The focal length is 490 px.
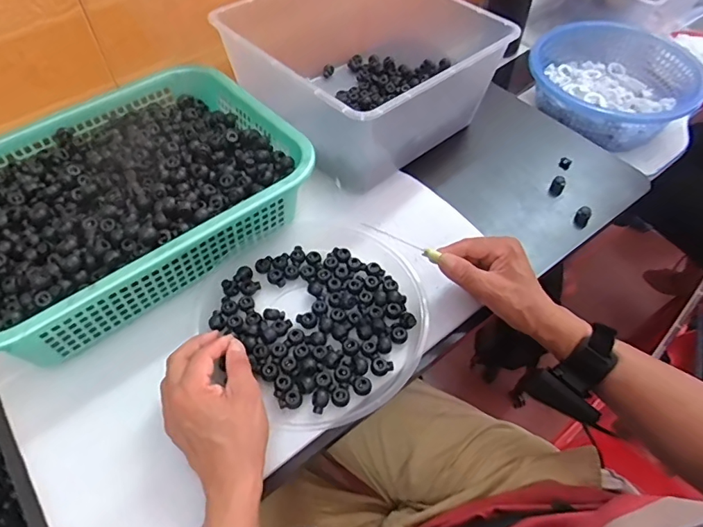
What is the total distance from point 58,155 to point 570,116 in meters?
0.751

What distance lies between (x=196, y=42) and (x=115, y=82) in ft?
0.396

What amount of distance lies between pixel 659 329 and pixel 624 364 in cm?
99.5

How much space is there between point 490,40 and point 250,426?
59.2 cm

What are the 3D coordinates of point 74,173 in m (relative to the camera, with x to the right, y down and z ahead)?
(-0.323, -0.106, 0.575)

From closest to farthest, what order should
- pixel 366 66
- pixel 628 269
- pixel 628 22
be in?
pixel 366 66 → pixel 628 22 → pixel 628 269

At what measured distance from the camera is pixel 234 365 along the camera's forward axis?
438 mm

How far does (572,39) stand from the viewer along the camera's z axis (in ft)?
3.209

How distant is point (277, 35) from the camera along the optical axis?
2.824 ft

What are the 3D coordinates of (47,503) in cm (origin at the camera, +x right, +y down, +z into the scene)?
(-26.0, 20.5, 42.1)

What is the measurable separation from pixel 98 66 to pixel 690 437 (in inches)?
29.36

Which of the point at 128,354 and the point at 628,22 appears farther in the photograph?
the point at 628,22

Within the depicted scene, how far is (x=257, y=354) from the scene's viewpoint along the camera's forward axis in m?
0.493

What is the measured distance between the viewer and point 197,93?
2.175 ft

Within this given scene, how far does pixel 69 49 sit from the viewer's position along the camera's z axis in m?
0.572

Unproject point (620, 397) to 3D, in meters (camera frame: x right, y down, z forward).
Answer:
(0.258, 0.129, 0.473)

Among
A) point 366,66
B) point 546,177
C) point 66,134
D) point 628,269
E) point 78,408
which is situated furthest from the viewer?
point 628,269

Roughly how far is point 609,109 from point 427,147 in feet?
1.118

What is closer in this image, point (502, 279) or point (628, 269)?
point (502, 279)

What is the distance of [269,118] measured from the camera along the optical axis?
58.7 centimetres

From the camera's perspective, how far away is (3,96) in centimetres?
55.3

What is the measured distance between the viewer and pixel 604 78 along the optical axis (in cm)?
89.6

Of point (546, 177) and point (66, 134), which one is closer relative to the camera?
point (66, 134)
